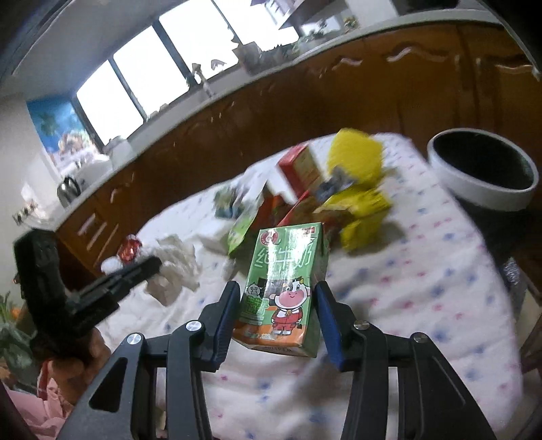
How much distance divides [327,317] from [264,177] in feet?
1.288

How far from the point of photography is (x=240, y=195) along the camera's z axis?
0.370 metres

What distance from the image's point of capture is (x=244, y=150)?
1.522 meters

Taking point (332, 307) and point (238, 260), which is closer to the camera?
point (332, 307)

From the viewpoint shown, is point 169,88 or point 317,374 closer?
point 317,374

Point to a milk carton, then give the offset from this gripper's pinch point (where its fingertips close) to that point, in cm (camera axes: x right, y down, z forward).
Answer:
[286,291], offset (0.5, -0.5, -1.8)

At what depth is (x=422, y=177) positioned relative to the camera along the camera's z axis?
22.7cm

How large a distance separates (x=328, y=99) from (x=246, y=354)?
1408mm

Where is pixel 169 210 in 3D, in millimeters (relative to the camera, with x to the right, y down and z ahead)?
(-359, -79, 639)

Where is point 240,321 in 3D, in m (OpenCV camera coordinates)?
(-0.020, 0.049, 0.108)

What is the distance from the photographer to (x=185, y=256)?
0.651 feet

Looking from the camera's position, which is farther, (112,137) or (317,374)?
(112,137)

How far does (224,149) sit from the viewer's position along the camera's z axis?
1483 mm

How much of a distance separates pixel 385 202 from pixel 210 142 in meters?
1.533

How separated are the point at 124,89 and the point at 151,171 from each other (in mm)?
1271

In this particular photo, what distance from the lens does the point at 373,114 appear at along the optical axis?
2.641ft

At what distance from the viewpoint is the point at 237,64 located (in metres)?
1.467

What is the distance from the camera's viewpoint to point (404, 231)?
0.196 meters
